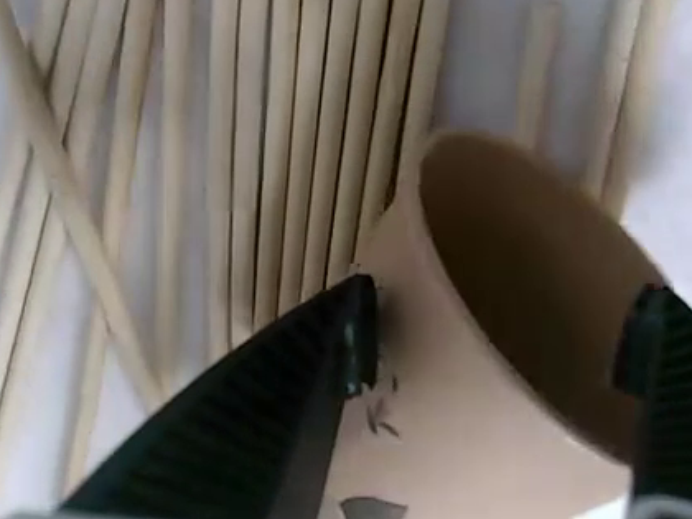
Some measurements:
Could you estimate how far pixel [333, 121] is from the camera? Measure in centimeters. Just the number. 17.0
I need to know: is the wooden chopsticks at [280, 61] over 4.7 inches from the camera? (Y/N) Y.
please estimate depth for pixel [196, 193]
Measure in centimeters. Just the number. 18.6
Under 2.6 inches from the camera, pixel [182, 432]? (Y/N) N.
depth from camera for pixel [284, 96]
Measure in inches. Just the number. 6.6
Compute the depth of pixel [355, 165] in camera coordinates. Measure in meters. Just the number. 0.175
